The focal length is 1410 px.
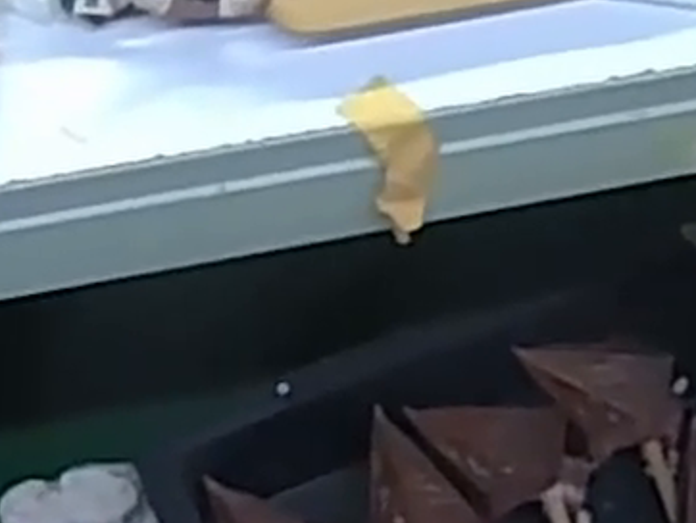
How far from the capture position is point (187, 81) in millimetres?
428

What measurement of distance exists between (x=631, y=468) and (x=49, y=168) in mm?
429

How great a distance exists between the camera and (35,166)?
1.310 ft

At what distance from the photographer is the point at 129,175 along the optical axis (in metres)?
0.405

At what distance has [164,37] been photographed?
1.441ft

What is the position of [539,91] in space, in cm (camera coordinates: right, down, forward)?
(5.8, -5.2, 43.0)

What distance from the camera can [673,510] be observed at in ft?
2.354

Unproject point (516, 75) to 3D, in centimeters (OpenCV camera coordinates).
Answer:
(5.1, -5.7, 43.2)

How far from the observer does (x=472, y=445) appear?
70.7 centimetres

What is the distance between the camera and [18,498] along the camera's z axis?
712 mm

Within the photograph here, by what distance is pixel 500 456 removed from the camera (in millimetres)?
701

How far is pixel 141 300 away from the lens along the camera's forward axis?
2.455 feet

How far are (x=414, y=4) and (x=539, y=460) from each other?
329 millimetres

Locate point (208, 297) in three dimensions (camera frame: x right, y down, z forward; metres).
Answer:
(-0.074, 0.019, 0.745)
